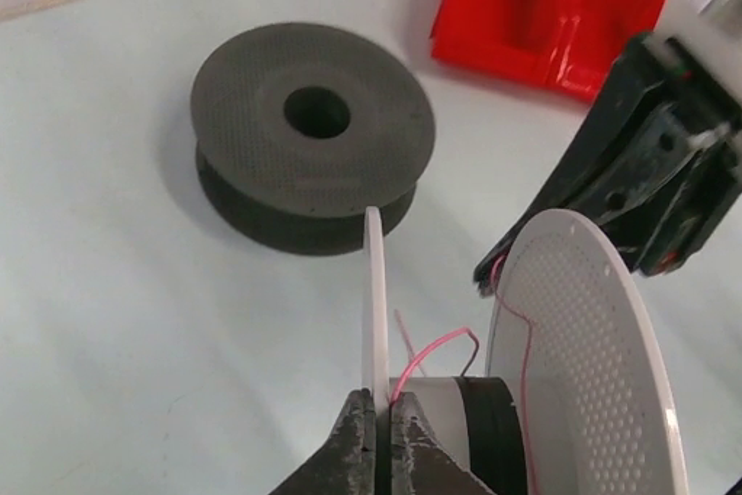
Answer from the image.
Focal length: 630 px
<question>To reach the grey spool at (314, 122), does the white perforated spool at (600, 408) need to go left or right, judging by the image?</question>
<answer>left</answer>
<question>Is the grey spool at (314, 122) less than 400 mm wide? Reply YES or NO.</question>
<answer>YES</answer>
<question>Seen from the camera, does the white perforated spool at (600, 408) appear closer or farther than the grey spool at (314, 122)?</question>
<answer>closer</answer>
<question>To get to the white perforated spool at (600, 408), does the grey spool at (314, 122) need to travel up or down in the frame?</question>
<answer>down</answer>
